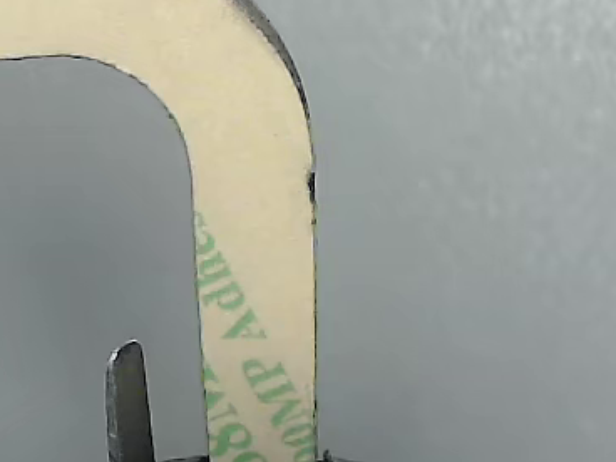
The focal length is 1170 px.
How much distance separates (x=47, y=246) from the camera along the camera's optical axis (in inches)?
8.85

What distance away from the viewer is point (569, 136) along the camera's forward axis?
0.211 m

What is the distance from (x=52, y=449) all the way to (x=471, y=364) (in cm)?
9.0

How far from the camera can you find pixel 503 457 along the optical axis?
0.771ft

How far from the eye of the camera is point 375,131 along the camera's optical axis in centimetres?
21.3

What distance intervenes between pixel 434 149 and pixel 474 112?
10 millimetres

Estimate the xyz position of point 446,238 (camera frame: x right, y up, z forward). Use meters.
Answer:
(0.026, -0.001, 0.220)

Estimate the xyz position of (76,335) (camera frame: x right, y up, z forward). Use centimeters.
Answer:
(-4.7, -2.1, 23.1)

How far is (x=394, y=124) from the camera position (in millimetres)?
213

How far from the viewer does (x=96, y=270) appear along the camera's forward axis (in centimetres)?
22.6

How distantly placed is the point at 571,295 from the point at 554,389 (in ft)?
0.068

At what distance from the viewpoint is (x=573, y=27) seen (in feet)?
0.670

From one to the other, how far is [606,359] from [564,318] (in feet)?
0.042

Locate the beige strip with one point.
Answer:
(253, 265)

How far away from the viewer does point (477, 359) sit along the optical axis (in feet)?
0.748
